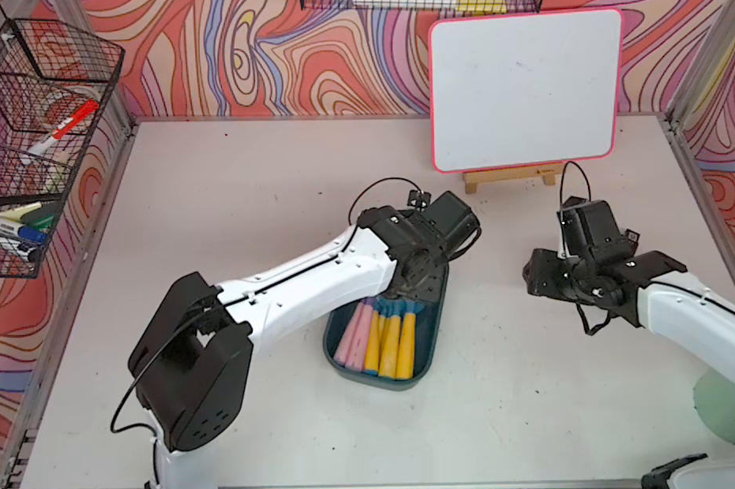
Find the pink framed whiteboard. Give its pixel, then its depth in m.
(525, 87), 1.026 m
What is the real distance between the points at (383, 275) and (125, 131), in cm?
88.8
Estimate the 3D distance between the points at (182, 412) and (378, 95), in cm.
86.1
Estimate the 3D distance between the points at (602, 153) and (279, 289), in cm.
79.1
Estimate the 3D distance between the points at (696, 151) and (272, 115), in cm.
90.6
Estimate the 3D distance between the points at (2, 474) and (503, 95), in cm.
98.2
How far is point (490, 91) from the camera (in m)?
1.037
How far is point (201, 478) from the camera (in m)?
0.596
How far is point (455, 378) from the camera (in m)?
0.888
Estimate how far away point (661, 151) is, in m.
1.199
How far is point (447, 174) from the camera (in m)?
1.070
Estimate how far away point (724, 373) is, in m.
0.530
